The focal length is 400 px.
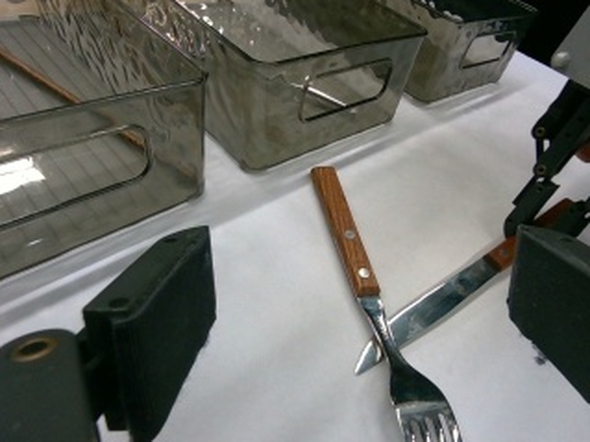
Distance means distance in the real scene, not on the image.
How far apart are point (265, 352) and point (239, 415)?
29 millimetres

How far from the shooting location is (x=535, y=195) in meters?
0.229

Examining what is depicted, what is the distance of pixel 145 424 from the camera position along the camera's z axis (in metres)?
0.071

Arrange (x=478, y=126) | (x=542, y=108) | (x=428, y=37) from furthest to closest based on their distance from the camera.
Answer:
(x=542, y=108) > (x=478, y=126) > (x=428, y=37)

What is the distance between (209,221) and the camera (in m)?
0.233

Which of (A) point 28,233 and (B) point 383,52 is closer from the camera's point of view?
(A) point 28,233

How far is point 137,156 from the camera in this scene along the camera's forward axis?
25.6cm

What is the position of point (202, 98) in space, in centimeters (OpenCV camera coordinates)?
(-4.4, -5.9, 19.8)

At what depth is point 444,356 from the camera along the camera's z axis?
0.633 ft

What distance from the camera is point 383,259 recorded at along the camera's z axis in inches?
9.05

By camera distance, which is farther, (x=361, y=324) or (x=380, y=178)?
(x=380, y=178)

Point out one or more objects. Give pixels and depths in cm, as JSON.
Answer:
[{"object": "fork", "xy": [374, 304], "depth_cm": 20.4}]

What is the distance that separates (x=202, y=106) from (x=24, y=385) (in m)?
0.165

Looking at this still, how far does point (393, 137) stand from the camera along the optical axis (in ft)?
1.052

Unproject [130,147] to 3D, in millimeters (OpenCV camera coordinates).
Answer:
(-102, -47, 261)

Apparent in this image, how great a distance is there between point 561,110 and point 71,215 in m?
0.259

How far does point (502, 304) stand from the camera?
0.721 feet

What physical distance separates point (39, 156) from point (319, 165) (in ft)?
0.550
